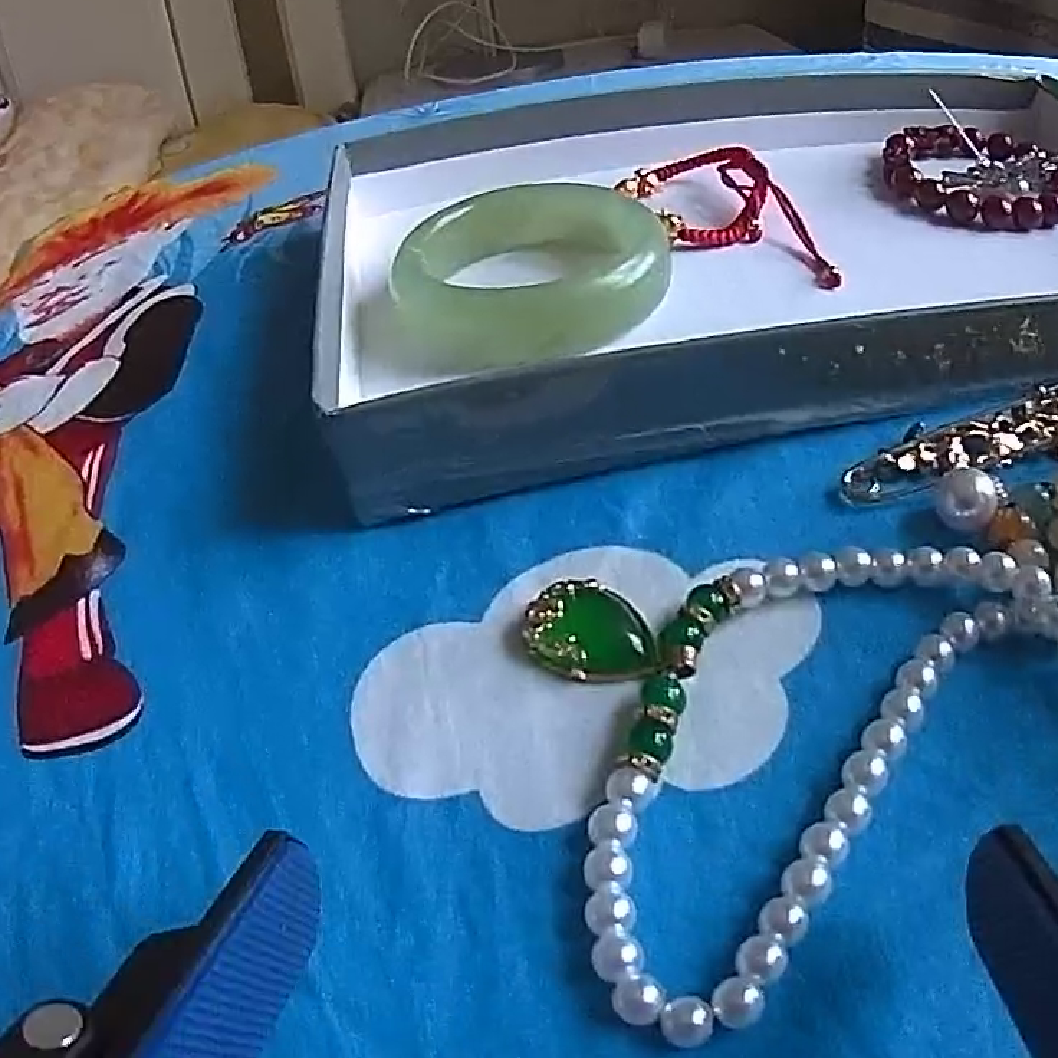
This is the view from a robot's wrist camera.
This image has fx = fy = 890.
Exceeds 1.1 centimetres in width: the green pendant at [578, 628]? Yes.
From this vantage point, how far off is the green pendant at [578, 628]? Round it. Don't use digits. Sixteen centimetres.
